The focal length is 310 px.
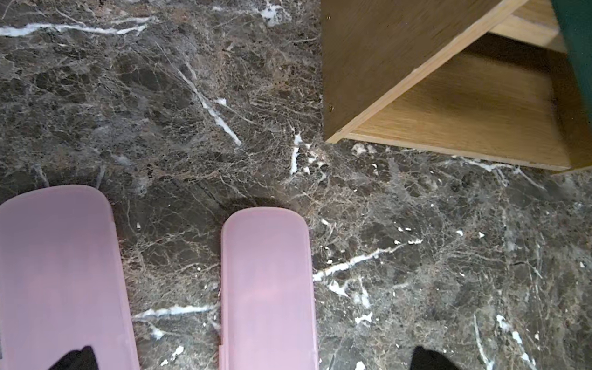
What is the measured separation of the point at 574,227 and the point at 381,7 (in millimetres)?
364

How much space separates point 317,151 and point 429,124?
12.4 centimetres

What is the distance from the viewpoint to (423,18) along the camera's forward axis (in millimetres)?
205

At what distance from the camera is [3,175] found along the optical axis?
0.672 ft

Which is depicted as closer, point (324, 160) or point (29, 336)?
point (29, 336)

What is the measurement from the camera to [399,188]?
33.5cm

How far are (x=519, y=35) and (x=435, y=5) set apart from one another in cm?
4.6

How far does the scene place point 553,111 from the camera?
41.9 centimetres

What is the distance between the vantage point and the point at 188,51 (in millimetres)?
282

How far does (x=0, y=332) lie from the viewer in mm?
186

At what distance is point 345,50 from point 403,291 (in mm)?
216

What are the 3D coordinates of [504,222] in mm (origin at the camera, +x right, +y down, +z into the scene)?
(227, 39, 379)

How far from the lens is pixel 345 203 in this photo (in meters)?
0.307

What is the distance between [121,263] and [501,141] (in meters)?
0.398

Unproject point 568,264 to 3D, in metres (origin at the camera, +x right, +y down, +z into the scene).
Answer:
(0.309, 0.086, 0.401)

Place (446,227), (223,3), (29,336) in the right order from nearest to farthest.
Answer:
(29,336) < (223,3) < (446,227)

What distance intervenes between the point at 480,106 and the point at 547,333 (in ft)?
0.776

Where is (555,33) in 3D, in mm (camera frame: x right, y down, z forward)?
(134, -74, 182)

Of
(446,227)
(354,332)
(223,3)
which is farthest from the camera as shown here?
(446,227)

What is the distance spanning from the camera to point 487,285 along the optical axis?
348 millimetres

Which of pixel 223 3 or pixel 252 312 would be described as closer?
pixel 252 312

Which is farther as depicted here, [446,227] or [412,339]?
[446,227]

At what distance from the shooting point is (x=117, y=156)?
238 mm
